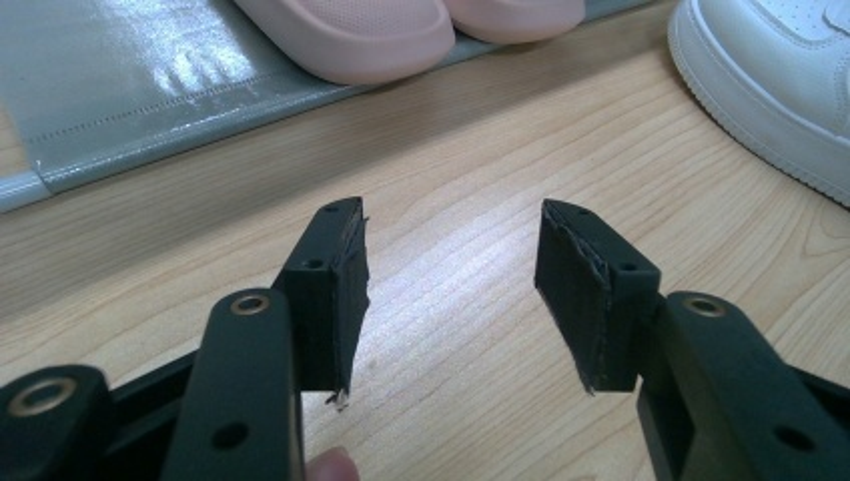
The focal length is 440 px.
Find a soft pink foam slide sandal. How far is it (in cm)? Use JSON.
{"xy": [355, 41], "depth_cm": 19.6}
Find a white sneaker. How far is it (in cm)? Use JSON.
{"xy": [760, 49], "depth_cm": 25.4}
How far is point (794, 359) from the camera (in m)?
0.194
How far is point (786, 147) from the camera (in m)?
0.255
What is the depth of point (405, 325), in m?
0.168
